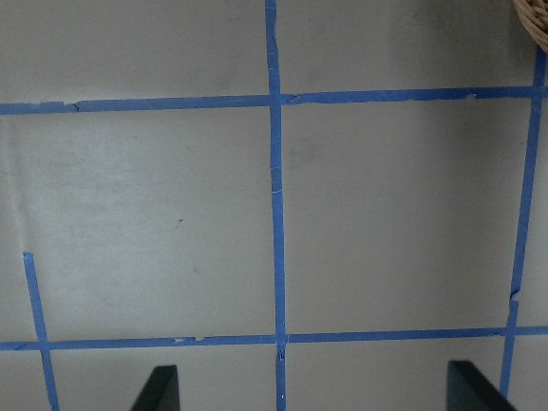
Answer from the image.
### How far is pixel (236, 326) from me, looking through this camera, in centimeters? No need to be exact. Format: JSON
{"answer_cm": 45}

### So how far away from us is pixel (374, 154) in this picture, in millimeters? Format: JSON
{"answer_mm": 407}

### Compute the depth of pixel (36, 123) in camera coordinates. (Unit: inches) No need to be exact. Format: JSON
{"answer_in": 16}

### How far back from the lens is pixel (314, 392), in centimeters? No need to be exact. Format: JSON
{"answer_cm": 47}

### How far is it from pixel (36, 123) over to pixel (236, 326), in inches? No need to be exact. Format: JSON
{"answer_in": 11}

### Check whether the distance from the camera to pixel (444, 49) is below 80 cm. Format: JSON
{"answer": true}

